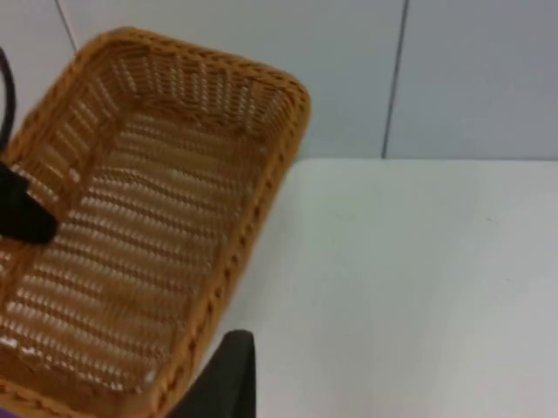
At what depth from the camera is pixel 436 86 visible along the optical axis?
66.9cm

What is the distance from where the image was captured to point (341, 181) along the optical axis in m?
0.740

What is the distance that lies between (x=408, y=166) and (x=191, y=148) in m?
0.374

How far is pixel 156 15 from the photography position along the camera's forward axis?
62.6cm

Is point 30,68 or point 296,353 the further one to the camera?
point 30,68

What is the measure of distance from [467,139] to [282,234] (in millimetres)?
289

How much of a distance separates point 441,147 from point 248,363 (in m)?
0.705

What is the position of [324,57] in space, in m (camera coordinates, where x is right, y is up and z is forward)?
(0.057, 0.204, 0.648)

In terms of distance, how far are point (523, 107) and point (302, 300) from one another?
1.236 feet

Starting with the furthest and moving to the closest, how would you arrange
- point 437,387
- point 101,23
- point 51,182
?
1. point 101,23
2. point 437,387
3. point 51,182

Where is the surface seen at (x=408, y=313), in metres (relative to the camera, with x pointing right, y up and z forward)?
(0.148, -0.102, 0.603)

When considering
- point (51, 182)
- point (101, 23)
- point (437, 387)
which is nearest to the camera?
point (51, 182)

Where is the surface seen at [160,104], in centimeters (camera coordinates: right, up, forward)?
(-10.9, 11.3, 49.9)

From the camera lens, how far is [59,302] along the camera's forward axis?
1.344 feet

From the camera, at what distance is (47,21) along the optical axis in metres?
0.648

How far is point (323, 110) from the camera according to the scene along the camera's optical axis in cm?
71.4

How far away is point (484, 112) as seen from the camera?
27.34 inches

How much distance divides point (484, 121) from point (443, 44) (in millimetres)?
137

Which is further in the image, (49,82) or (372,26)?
(49,82)

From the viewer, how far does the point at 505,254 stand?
0.650 meters

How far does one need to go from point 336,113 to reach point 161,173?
31.9 cm

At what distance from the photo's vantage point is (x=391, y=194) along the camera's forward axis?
2.364 feet

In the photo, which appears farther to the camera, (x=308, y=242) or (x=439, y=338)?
(x=308, y=242)
